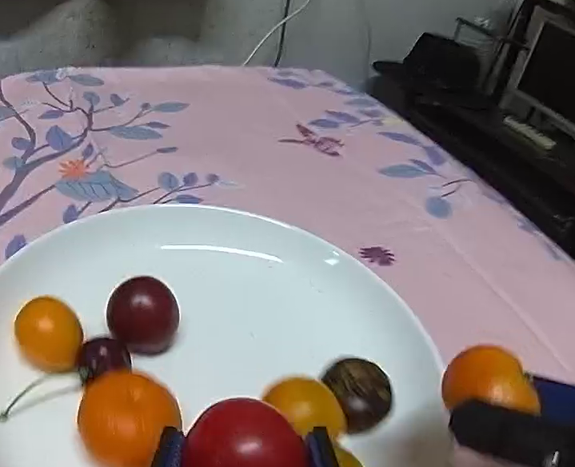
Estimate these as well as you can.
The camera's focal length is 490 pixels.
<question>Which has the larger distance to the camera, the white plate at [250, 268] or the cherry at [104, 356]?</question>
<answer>The more distant is the white plate.</answer>
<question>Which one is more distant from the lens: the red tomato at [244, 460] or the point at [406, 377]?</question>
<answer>The point at [406, 377] is further away.</answer>
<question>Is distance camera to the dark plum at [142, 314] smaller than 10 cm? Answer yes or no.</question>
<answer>no</answer>
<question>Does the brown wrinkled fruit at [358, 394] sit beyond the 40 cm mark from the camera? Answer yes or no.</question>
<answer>no</answer>
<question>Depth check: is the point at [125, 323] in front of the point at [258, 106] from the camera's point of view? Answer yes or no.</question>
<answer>yes</answer>
